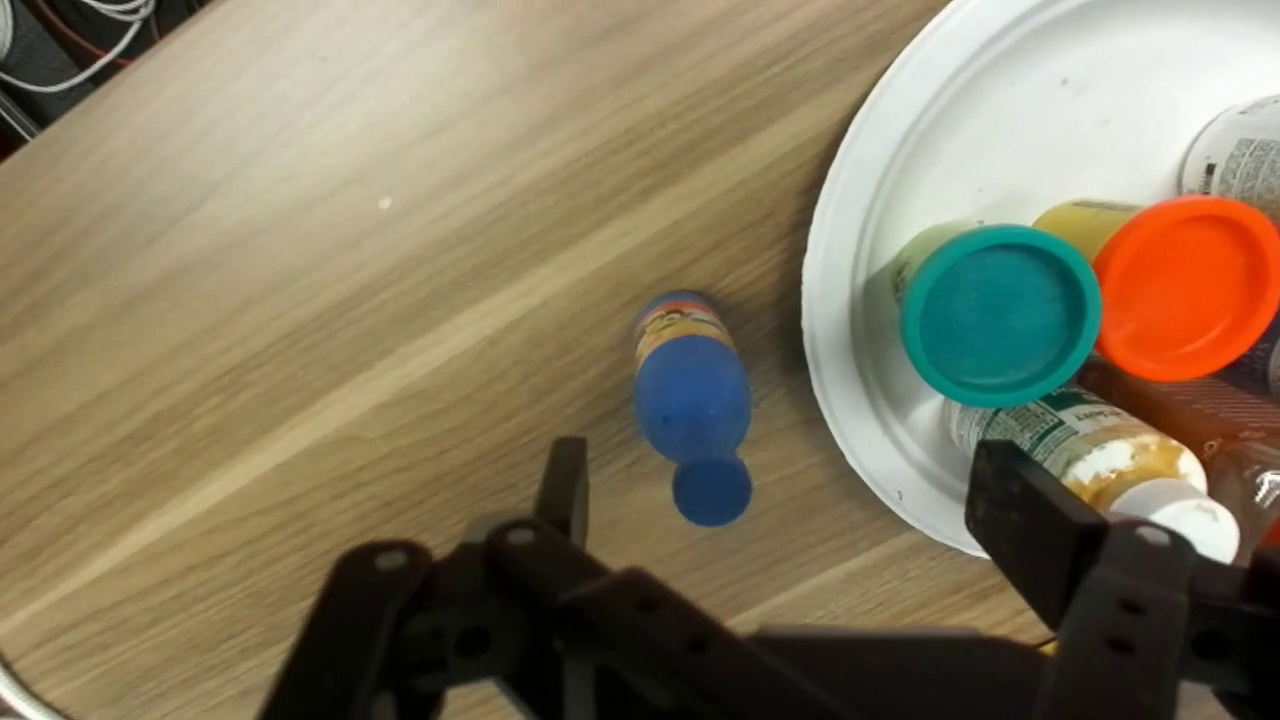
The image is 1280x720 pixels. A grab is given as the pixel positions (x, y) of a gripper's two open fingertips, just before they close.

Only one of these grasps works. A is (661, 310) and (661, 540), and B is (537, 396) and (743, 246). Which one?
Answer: A

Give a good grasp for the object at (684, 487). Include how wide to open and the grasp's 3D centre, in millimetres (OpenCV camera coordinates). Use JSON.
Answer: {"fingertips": [[609, 433], [785, 403]], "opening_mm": 44, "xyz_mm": [13, 13, 183]}

